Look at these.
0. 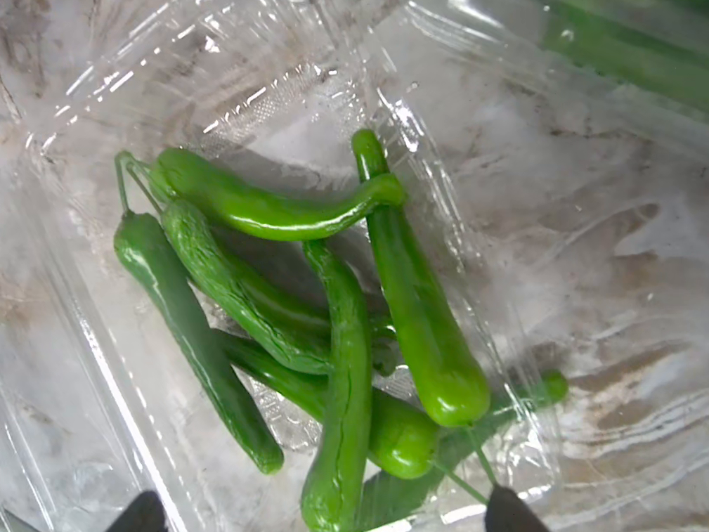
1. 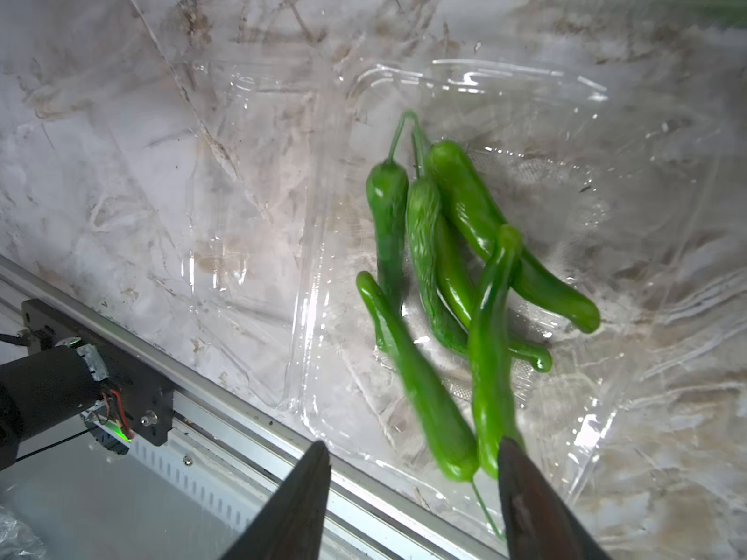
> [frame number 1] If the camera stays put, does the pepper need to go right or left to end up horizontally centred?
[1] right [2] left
[2] left
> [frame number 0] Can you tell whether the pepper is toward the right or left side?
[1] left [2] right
[1] left
